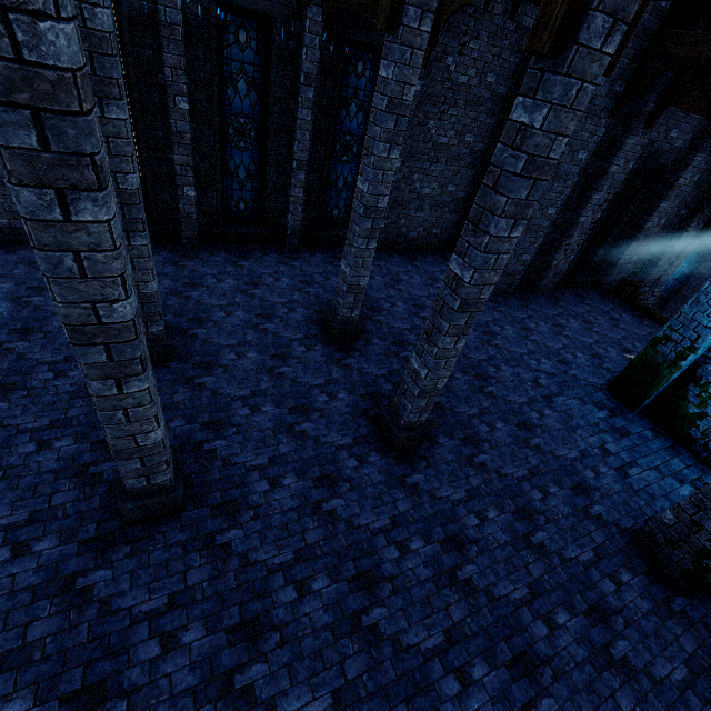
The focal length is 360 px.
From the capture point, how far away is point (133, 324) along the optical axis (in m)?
2.96

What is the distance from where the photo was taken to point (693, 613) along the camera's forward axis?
5277mm

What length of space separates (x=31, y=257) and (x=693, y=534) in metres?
14.0

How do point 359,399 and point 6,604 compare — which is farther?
point 359,399

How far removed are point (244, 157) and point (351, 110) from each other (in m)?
3.29

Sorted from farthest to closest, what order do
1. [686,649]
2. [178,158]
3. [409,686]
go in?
[178,158] → [686,649] → [409,686]

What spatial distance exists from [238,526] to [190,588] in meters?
0.85

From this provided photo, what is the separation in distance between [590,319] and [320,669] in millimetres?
12824

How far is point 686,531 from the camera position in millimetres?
5336

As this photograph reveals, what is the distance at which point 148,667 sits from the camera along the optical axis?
12.1ft

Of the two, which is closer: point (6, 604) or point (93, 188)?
point (93, 188)

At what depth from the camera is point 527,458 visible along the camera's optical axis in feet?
22.6

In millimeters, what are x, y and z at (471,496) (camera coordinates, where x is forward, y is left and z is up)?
(6008, -1962, -2375)

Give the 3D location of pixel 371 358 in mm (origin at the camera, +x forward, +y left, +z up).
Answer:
(8219, -372, -64)

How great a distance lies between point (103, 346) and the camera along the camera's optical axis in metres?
2.94

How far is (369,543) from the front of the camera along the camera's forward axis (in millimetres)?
5070

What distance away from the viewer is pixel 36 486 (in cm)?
474

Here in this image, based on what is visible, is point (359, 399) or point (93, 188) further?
point (359, 399)

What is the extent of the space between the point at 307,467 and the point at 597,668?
4580mm

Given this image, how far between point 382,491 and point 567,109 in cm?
530

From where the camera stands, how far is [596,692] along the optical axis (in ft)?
14.1

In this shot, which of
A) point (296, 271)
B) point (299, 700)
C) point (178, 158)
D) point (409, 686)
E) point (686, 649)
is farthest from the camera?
point (296, 271)

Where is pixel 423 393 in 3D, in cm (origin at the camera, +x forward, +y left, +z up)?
(554, -107, -60)
